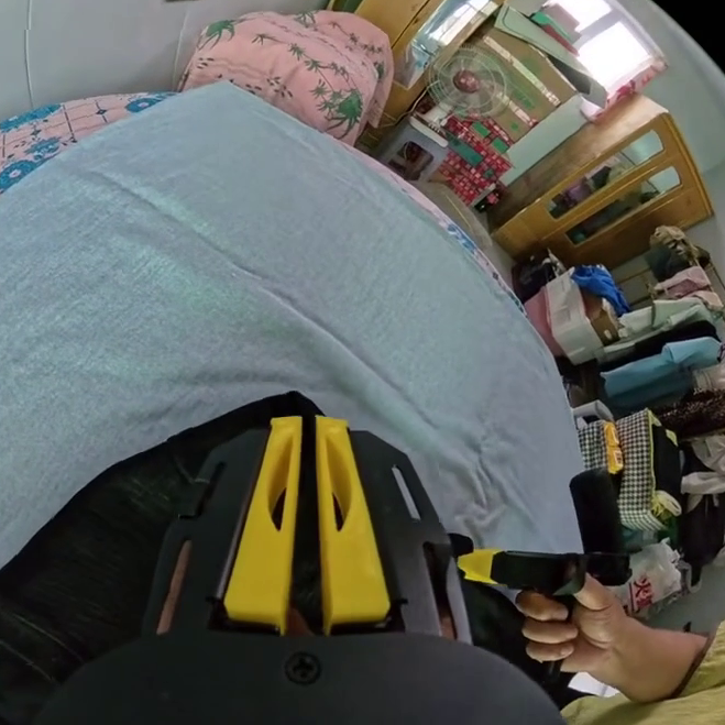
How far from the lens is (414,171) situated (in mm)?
2175

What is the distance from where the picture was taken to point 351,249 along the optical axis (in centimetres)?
32.7

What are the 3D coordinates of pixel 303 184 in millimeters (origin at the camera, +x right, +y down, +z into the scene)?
(-60, -210, 336)

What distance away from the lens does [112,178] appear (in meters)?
0.206

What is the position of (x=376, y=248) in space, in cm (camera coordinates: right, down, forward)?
(1.9, -13.0, 35.1)

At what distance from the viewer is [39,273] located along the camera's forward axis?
143 mm

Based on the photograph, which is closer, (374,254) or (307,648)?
(307,648)

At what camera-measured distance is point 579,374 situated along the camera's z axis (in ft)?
8.153

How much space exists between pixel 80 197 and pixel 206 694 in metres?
0.343

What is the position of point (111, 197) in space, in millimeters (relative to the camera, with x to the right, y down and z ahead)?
(-207, -162, 201)

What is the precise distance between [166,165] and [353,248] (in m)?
0.213

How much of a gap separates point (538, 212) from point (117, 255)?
11.677 feet

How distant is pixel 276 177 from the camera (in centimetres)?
31.9

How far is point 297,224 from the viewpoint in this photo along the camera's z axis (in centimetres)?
29.9

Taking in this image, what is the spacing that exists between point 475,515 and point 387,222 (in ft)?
1.153

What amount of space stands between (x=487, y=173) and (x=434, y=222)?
273.4 cm

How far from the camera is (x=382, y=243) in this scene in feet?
1.185

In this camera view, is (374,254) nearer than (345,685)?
No

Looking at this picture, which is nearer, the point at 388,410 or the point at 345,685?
the point at 345,685

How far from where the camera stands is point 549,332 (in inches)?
95.51

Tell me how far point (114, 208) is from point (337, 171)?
0.282 m
